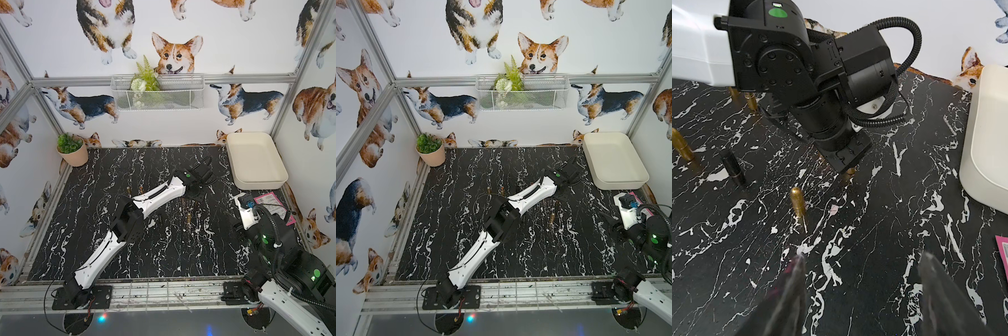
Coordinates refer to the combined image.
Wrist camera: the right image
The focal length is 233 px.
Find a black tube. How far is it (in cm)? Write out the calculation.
Pixel: (733, 168)
Edges: (723, 149), (741, 185)
Apparent size = √((741 - 723)² + (185 - 149)²) = 40 px
Real size ≈ 7.0 cm
Distance = focal length × real size / apparent size = 233 × 7.0 / 40 = 40.8 cm
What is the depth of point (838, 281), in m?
0.34
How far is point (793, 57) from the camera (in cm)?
18.1
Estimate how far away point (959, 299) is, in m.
0.07
